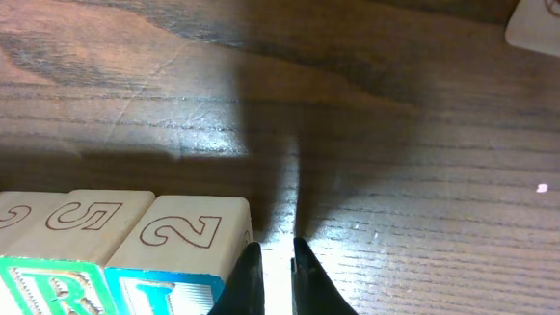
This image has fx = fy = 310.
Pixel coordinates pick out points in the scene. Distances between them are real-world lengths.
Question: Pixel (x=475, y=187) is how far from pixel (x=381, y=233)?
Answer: Between pixel (x=381, y=233) and pixel (x=475, y=187), the distance is 0.028 m.

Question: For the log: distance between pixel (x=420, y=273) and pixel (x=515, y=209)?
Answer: A string stretched from pixel (x=420, y=273) to pixel (x=515, y=209) would measure 0.033 m.

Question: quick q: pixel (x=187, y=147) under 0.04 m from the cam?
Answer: No

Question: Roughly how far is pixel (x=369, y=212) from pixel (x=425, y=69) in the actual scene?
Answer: The distance of pixel (x=369, y=212) from pixel (x=425, y=69) is about 0.042 m.

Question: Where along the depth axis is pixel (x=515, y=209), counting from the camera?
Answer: Pixel (x=515, y=209) has a depth from the camera of 0.087 m.

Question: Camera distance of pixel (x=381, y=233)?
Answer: In this image, the depth of pixel (x=381, y=233) is roughly 0.095 m.

